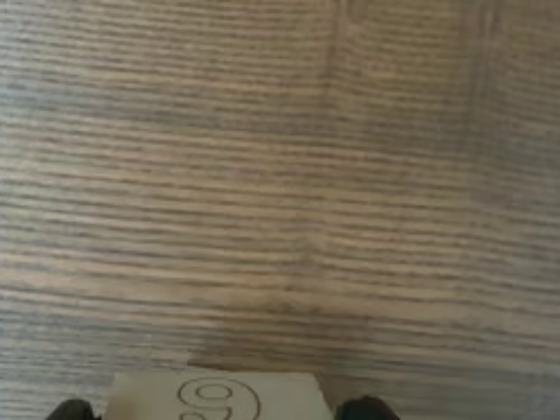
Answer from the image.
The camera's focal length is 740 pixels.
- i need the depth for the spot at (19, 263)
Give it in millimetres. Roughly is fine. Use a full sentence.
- In this image, the depth of the spot at (19, 263) is roughly 180 millimeters.
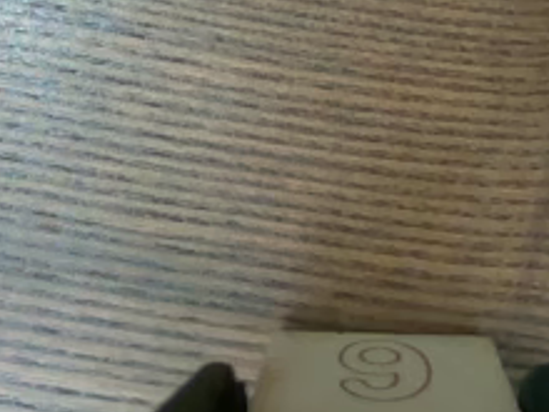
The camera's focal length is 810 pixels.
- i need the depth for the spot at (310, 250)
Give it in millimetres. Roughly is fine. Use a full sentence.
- In this image, the depth of the spot at (310, 250) is roughly 116 millimeters.
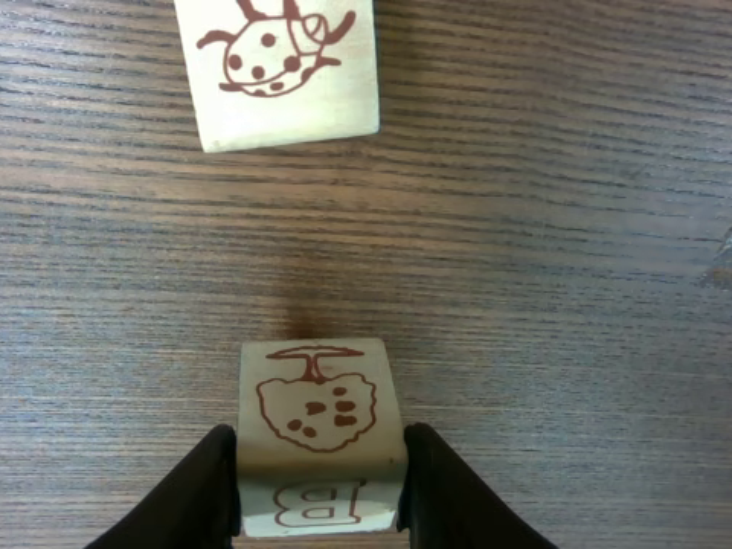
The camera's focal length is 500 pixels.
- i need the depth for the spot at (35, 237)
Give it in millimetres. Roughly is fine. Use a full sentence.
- In this image, the depth of the spot at (35, 237) is roughly 110 millimeters.
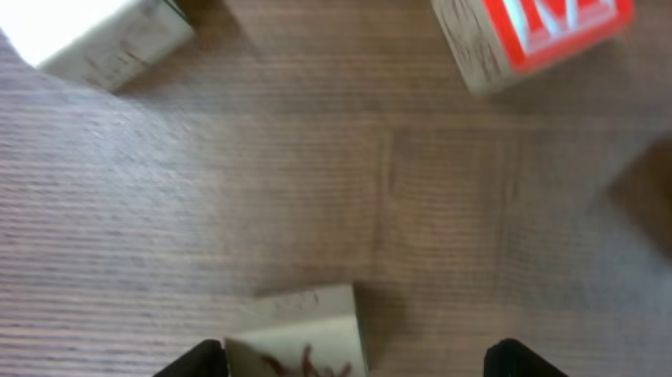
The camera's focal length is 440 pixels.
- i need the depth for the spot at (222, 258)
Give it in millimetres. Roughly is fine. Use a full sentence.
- In this image, the depth of the spot at (222, 258) is roughly 128 millimeters.
